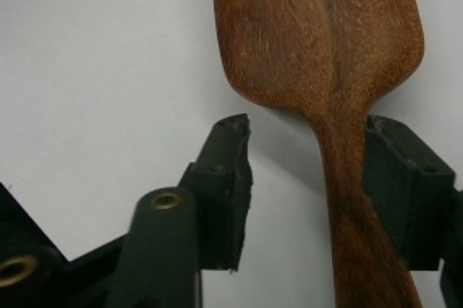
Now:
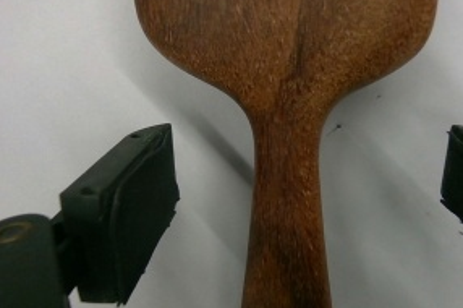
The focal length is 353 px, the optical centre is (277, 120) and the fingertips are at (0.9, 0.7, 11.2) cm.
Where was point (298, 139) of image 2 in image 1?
[349, 131]
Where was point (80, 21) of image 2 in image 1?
[177, 101]
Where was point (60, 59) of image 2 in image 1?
[166, 128]
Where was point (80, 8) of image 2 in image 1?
[176, 93]
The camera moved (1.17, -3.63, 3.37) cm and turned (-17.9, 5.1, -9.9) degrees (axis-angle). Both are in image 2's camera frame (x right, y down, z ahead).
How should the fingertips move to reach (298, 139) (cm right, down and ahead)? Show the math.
In image 1: (349, 131)
Lens distortion: small
Corrected for the turn = (349, 131) rotated by (17.9, -5.1, 9.9) degrees = (325, 29)
Disparity in y = 29 - 139 = -110 px
Pixels from centre = 29 - 120 = -91 px
Depth = (focal length * move down - pixels from centre * move ahead) / disparity = (353 * (-3.63) - (-91) * 3.37) / (-110) = (-1281.39 - (-306.67)) / (-110) = -974.72 / (-110) = 8.9 cm
Right of the camera = (x - centre x) * depth / focal length = (298 - 277) * 8.9 / 353 = 0.5 cm
Down from the camera = (y - centre y) * depth / focal length = (139 - 120) * 8.9 / 353 = 0.5 cm
From the fingertips = (right, down, depth) - fingertips = (0.5, 0.5, 8.9) - (0.9, 0.7, 11.2) = (-0.4, -0.2, -2.3) cm
Between the fingers? yes
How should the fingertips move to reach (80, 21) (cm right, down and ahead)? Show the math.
In image 1: (177, 101)
Lens distortion: small
Corrected for the turn = (177, 101) rotated by (17.9, -5.1, 9.9) degrees = (148, -40)
Disparity in x = 148 - 80 = 68 px
Pixels from centre = 148 - 277 = -129 px
Depth = (focal length * move right - pixels from centre * move ahead) / disparity = (353 * 1.17 - (-129) * 3.37) / 68 = (413.01 - (-434.73)) / 68 = 847.74 / 68 = 12.5 cm
Right of the camera = (x - centre x) * depth / focal length = (80 - 277) * 12.5 / 353 = -7.0 cm
Down from the camera = (y - centre y) * depth / focal length = (21 - 120) * 12.5 / 353 = -3.5 cm
From the fingertips = (right, down, depth) - fingertips = (-7.0, -3.5, 12.5) - (0.9, 0.7, 11.2) = (-7.9, -4.2, 1.3) cm
Between the fingers? no
